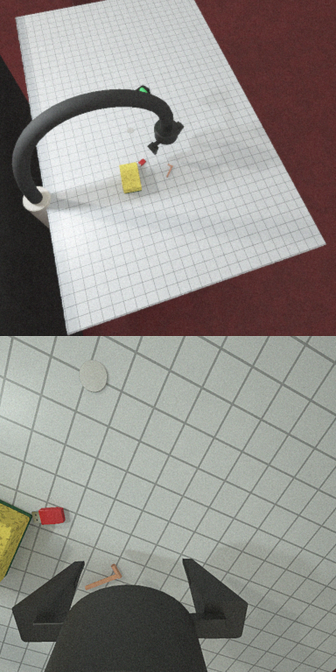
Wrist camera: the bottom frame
### Find: distance between gripper tips and the plug.
10.8 cm.

### Is the coin on the left or right of the gripper as seen in the photo?
Left.

### In this picture, how far from the camera is the hex key?
26.1 cm.

### What horizontal-and-vertical displacement aligns the gripper with the hex key?
3.7 cm left; 6.4 cm down.

### In the wrist camera image, does the gripper need to move up or down to point straight at the coin?
Up.

